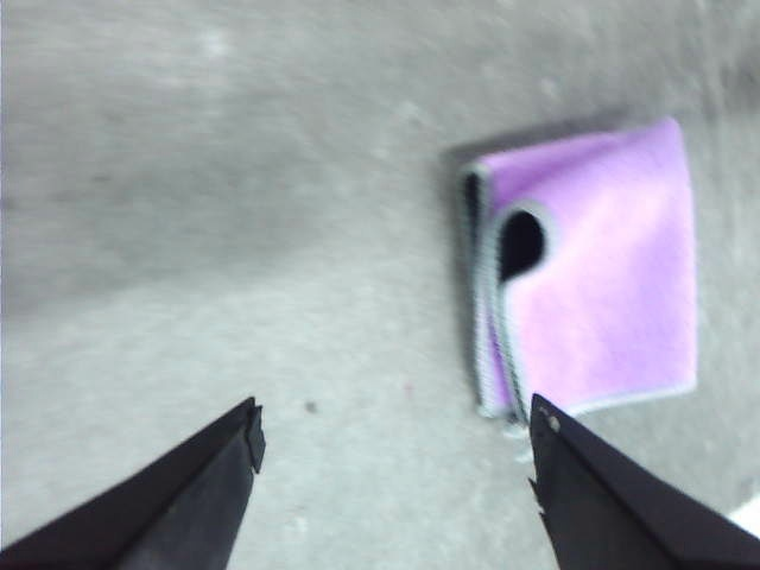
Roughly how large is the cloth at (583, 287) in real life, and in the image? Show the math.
Physical size ~ 13.2 cm
Edge pixels: (572, 138), (593, 407)
Size in the image = sqrt((593 - 572)**2 + (407 - 138)**2) = 270 px
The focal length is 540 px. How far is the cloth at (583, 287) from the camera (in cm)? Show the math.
Distance from the camera = focal length * physical size / size in the image = 540 * 13.2 / 270 = 26.4 cm
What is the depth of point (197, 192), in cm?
19.4
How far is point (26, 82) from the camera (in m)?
0.17
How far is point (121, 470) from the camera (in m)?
0.19
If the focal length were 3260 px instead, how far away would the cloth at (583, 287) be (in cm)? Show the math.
Distance from the camera = focal length * physical size / size in the image = 3260 * 13.2 / 270 = 159.4 cm
